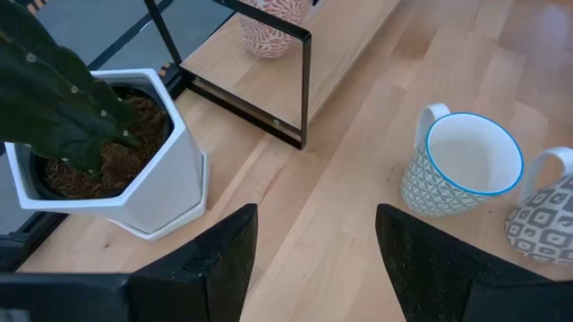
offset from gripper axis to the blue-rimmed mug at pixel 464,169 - Right by 17.5 centimetres; down by 5.5 centimetres
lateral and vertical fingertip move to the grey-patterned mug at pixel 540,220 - Right by 23.0 centimetres; down by 8.9 centimetres
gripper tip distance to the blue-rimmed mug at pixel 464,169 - 26.4 centimetres
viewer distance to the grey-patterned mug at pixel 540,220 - 27.5 centimetres
